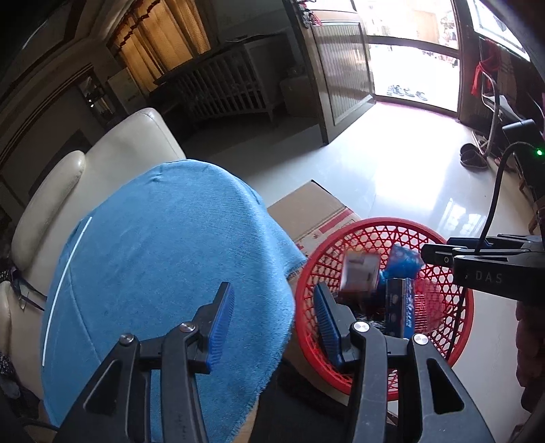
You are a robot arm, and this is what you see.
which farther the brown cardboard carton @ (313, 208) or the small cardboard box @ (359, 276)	the brown cardboard carton
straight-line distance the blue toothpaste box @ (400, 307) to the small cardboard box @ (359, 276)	7.0 cm
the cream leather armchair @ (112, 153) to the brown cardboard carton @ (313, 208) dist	75.0 cm
